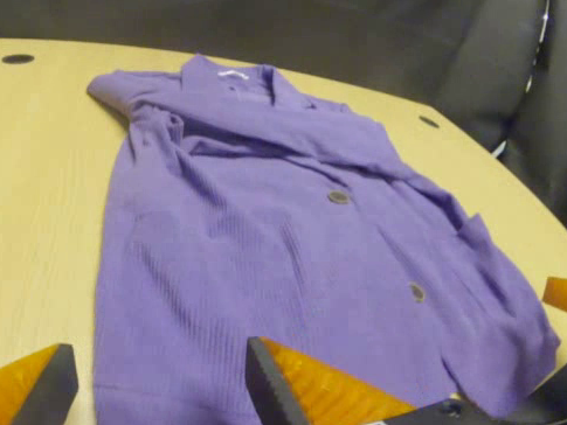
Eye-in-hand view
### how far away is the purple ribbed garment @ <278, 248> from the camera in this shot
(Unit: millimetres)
309

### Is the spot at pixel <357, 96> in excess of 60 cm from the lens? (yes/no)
Yes.

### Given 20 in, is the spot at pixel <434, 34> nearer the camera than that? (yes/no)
No.

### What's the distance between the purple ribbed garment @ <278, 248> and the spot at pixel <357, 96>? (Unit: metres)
0.648

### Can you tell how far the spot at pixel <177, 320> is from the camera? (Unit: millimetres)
220

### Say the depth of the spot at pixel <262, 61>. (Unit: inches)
31.2

